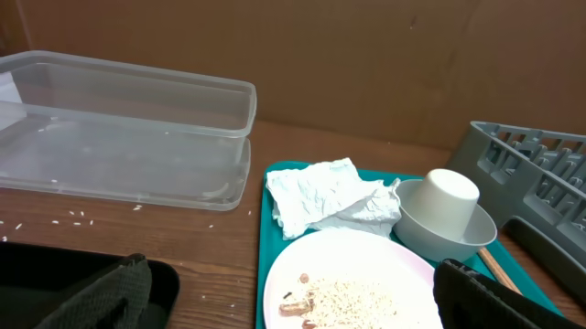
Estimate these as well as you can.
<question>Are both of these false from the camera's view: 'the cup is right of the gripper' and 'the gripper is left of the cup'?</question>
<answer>No</answer>
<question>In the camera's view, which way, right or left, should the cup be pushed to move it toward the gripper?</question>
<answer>Left</answer>
